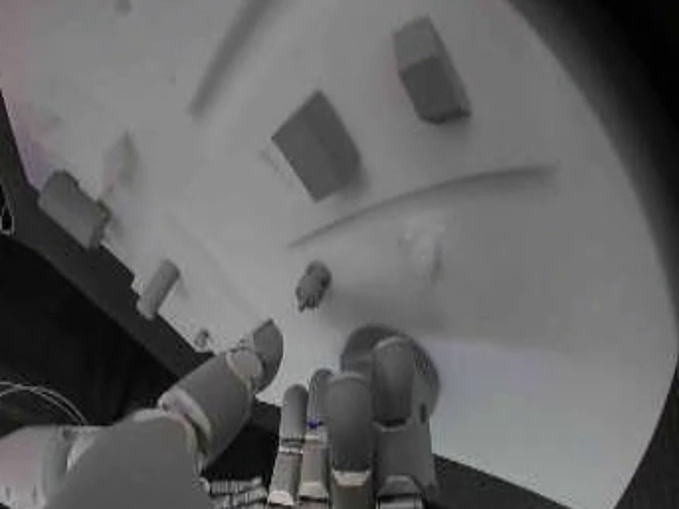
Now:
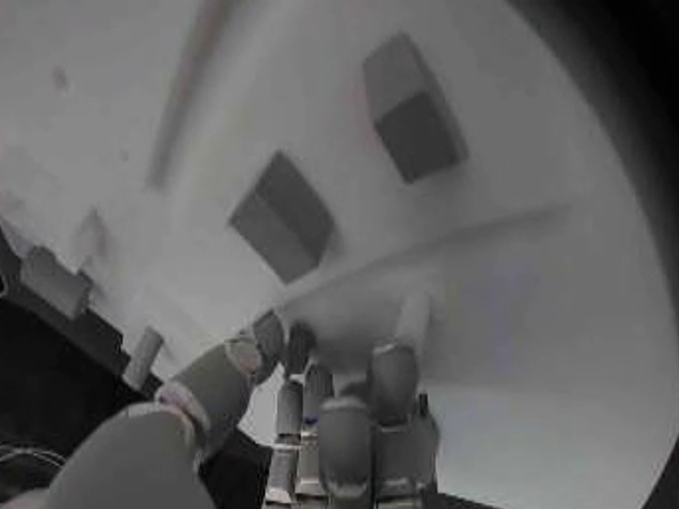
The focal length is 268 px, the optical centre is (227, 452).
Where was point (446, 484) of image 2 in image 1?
[441, 446]
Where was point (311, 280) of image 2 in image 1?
[335, 210]
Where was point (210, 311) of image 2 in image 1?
[231, 244]
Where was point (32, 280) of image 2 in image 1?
[50, 207]
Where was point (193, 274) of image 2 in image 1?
[219, 203]
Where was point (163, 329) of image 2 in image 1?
[180, 262]
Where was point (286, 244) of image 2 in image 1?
[318, 162]
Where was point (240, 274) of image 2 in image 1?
[266, 205]
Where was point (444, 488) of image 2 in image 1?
[439, 451]
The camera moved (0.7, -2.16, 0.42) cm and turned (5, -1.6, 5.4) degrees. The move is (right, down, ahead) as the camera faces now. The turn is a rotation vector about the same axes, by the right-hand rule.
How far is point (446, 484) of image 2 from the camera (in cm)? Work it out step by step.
In image 1: (441, 446)
Lens distortion: too large to triangulate
Depth by eye ~ 14.5 cm
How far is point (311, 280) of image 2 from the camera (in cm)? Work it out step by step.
In image 1: (335, 210)
Lens distortion: too large to triangulate
Depth by eye ~ 8.1 cm
